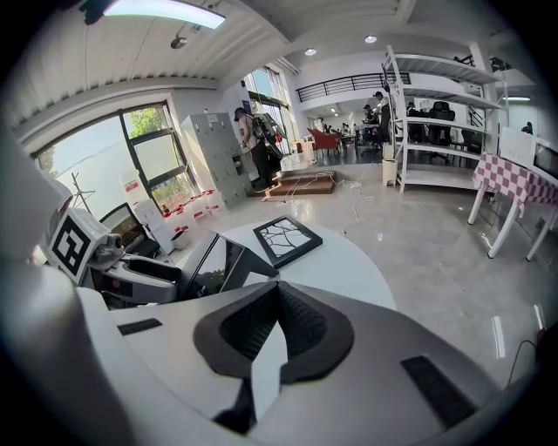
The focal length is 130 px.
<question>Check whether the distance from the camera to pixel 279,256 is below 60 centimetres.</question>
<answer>Yes.</answer>
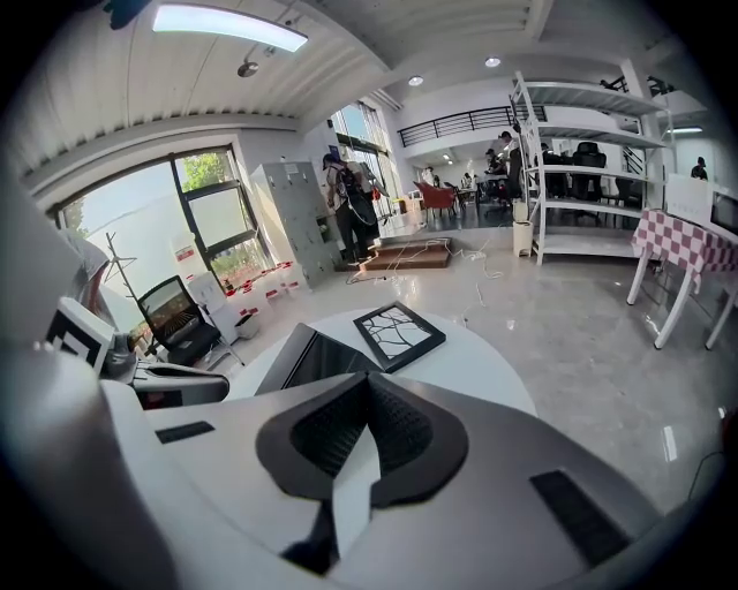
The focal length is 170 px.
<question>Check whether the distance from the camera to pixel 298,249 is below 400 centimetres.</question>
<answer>Yes.</answer>
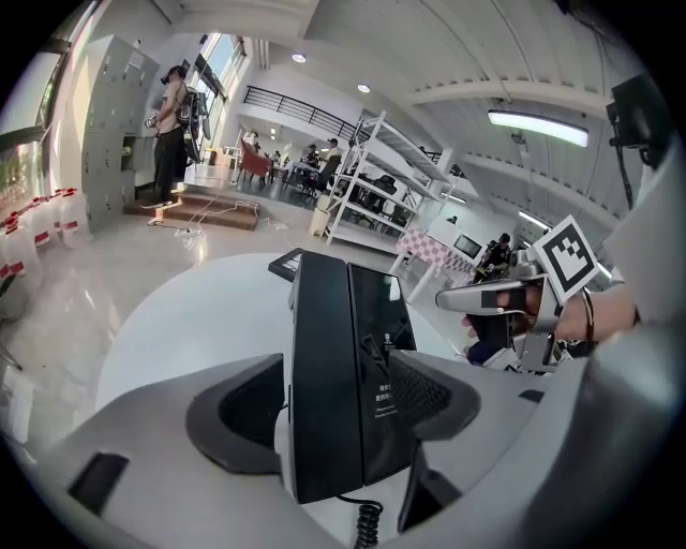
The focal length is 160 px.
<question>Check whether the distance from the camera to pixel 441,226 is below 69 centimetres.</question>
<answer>No.</answer>
